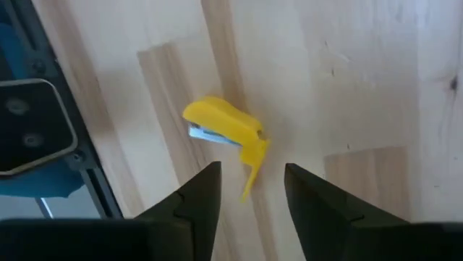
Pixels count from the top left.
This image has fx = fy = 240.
Is the small yellow stapler remover at (225, 130) to the gripper's left or to its right?
1. left
2. right
1. left

How far is the small yellow stapler remover at (225, 130) beyond where the jaws currently end, along the gripper axis?
0.011 m.

